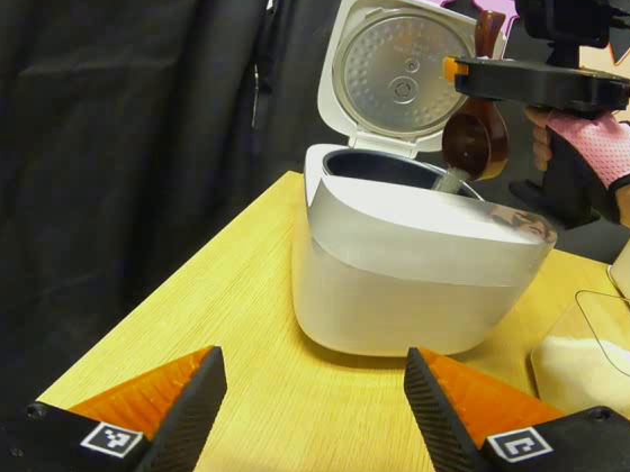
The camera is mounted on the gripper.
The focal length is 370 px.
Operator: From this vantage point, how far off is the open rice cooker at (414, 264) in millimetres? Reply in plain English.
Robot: Roughly 246 mm.
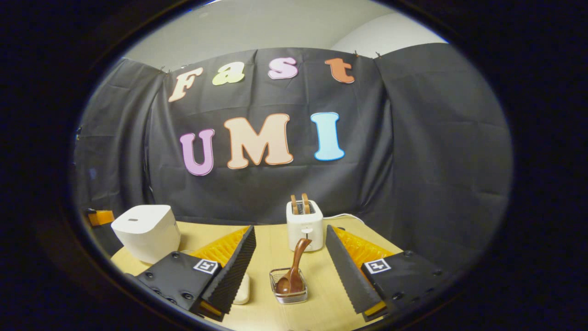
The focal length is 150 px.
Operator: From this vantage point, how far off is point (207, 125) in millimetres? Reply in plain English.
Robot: Roughly 750 mm.
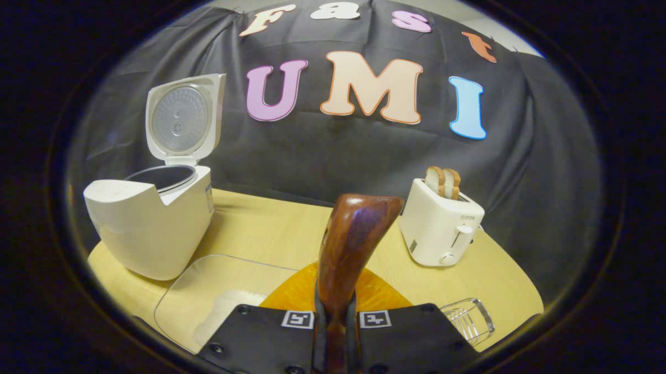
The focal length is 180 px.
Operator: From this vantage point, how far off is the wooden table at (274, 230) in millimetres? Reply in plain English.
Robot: Roughly 406 mm.
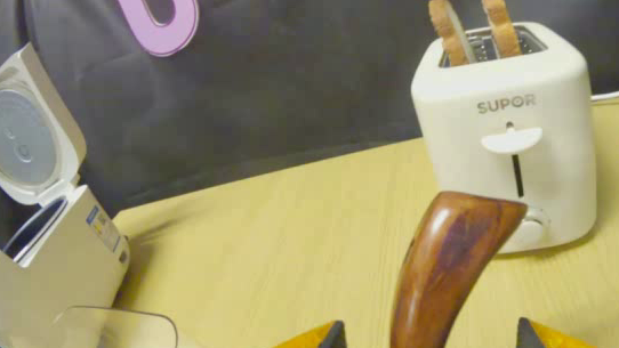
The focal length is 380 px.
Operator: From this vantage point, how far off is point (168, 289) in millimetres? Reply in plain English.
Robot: Roughly 445 mm.
